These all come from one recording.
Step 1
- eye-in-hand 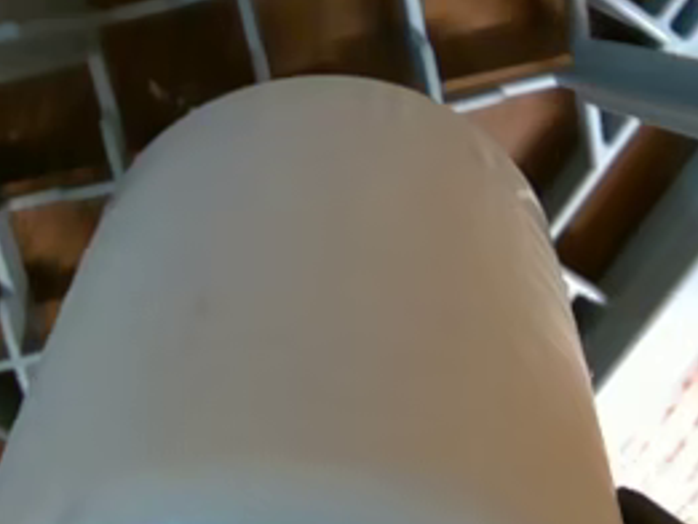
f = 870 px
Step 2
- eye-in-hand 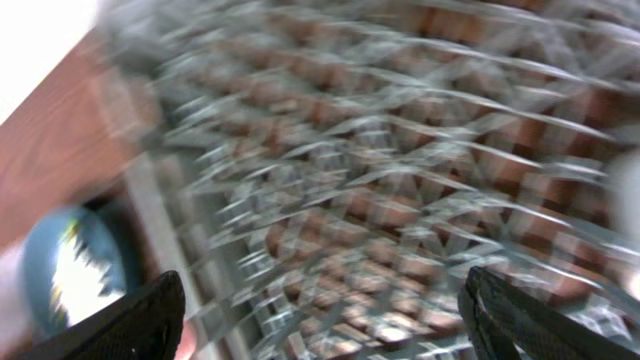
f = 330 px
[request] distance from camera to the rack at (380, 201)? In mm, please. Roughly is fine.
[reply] 319 millimeters
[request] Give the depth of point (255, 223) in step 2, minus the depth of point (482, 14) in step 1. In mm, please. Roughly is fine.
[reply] 157 millimeters
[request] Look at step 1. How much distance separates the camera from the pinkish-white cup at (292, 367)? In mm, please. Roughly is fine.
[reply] 71 millimeters
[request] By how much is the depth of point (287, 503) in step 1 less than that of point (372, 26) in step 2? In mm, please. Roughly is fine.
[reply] 248 millimeters
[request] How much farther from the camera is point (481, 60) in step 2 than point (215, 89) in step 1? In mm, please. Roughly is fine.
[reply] 72 millimeters
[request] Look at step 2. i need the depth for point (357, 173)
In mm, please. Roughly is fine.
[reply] 324 millimeters
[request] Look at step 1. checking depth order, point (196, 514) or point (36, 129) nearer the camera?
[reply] point (196, 514)
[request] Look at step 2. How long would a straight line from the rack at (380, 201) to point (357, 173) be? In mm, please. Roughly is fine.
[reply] 36 millimeters
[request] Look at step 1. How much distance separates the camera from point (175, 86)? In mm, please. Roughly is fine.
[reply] 207 millimeters
